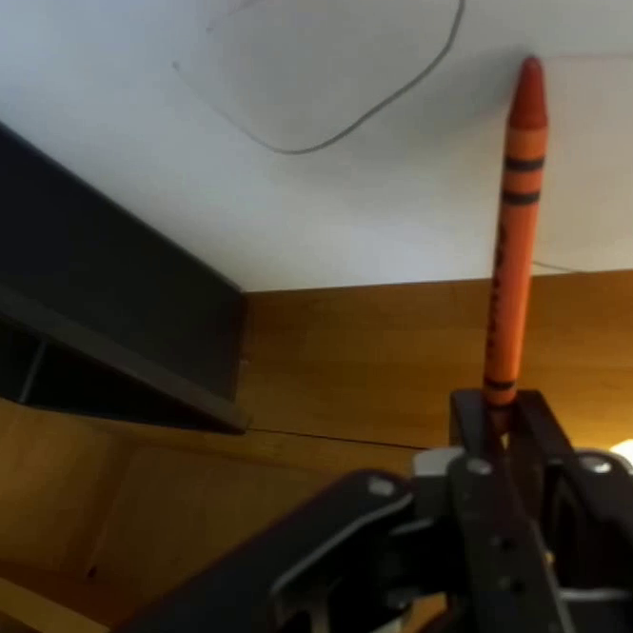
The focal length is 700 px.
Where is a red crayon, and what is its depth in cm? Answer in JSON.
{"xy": [516, 235], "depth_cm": 13.4}
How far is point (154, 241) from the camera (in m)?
0.229
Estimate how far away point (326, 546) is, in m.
0.102
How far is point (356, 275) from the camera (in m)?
0.222
